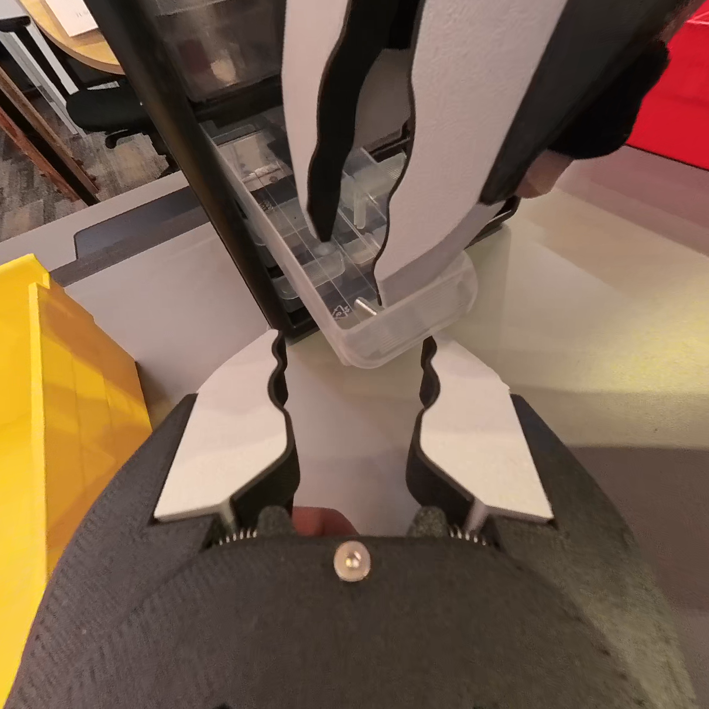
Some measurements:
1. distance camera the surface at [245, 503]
6.4 cm
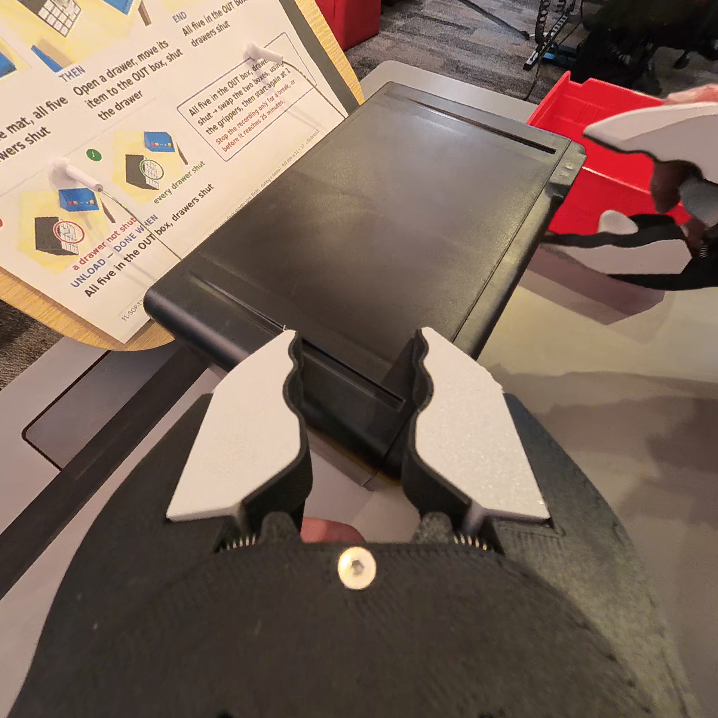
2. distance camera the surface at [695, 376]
37.0 cm
